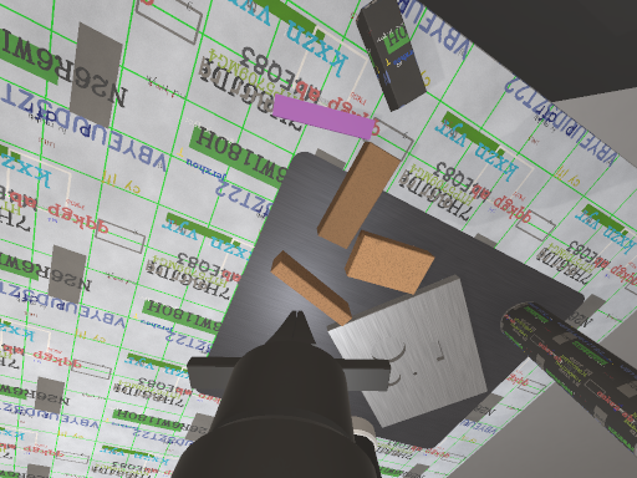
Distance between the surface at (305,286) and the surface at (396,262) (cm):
9
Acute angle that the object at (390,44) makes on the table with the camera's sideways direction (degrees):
60
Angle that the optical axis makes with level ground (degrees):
68
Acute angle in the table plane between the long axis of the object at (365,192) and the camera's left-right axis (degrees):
62
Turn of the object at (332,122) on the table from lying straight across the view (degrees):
13
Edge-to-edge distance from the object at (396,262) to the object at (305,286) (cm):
3
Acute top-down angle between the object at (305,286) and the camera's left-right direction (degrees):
44
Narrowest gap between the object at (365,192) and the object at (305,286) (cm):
4
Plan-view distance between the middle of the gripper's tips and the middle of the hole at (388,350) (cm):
16
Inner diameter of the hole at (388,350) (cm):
4
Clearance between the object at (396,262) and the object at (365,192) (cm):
1
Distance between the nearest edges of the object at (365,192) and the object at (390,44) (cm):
3
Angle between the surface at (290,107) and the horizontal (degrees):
0
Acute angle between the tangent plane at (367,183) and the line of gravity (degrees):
90
